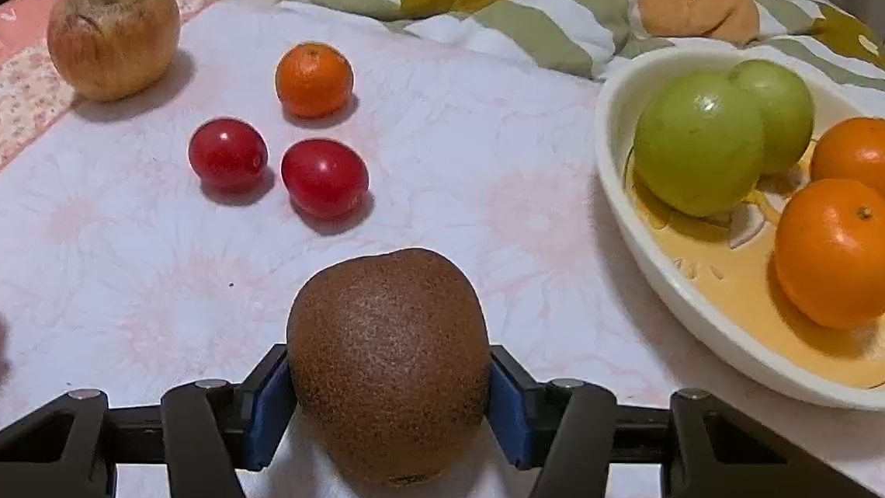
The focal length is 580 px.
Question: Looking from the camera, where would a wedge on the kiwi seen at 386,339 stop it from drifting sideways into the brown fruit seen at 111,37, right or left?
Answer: Left.

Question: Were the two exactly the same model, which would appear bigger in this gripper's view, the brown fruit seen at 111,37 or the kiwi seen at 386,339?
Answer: The kiwi.

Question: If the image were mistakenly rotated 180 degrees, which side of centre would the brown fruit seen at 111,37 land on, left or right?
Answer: Right.

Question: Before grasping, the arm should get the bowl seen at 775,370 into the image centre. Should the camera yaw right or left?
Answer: Right.

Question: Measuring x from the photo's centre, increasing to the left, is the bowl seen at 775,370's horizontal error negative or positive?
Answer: Negative.

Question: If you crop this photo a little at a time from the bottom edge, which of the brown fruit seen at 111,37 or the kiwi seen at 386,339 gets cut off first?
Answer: The kiwi.

